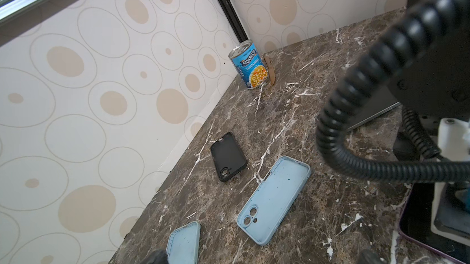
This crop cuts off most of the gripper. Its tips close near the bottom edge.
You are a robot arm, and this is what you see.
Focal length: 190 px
### Find which of the black case near (228, 156) and the phone near (414, 223) is closer to the robot's fingertips.
The phone.

### Sideways adjustment for the light blue case near (265, 209)?
Right by 0.9 centimetres.

### remaining gripper advance to the light blue case near (265, 209)?
About 19.0 centimetres.

